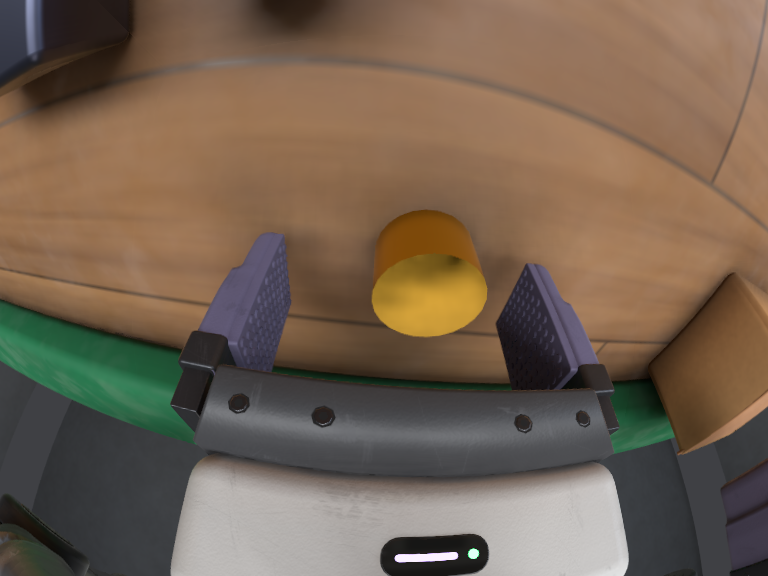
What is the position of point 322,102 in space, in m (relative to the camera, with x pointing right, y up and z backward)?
(-0.021, 0.065, -0.098)

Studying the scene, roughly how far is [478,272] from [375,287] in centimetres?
3.7

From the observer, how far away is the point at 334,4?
0.242ft

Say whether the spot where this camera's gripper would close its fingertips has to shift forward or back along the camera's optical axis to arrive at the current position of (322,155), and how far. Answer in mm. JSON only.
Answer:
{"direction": "back", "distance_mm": 19}

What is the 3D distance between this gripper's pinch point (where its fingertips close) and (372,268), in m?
0.023

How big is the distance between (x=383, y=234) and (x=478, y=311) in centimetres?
5.0

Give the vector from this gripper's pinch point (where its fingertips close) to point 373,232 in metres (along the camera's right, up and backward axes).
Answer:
(-0.012, 0.022, -0.004)

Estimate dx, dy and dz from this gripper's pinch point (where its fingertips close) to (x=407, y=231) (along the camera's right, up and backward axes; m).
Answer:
(0.001, 0.019, 0.012)

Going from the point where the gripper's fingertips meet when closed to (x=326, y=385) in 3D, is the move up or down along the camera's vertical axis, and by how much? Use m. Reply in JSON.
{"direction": "down", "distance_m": 0.022}

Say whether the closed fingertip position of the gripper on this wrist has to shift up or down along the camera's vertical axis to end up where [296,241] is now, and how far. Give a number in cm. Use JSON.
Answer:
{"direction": "up", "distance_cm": 1.9}

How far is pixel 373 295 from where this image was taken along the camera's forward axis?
0.119 metres

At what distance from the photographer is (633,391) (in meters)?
0.211

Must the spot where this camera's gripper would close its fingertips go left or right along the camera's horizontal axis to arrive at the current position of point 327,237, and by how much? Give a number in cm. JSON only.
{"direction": "left", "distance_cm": 3.3}

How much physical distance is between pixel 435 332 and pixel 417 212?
50 millimetres

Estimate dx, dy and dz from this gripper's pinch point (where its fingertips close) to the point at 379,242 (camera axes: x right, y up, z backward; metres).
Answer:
(-0.010, 0.017, 0.000)

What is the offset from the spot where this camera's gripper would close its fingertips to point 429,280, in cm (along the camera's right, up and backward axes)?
(0.8, 0.1, 1.8)

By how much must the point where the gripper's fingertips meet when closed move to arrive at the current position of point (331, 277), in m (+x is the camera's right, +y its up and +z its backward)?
(-0.033, 0.003, -0.022)

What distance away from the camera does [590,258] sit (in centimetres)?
14.1

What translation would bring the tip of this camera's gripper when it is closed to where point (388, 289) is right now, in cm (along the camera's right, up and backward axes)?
(-0.6, -0.2, 1.4)

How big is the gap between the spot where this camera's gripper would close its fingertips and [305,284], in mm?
53
